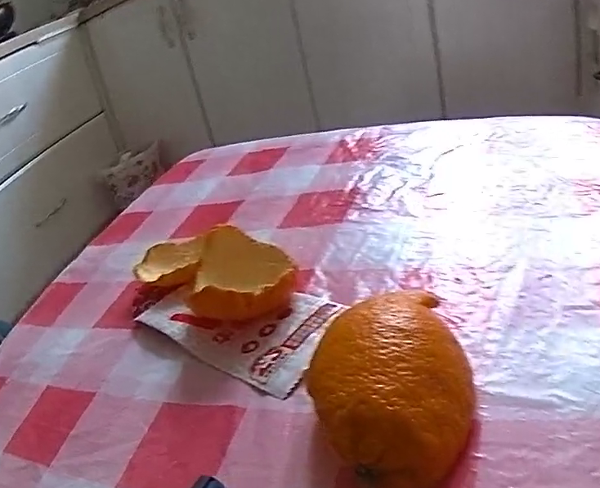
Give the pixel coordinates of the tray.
No tray in this image
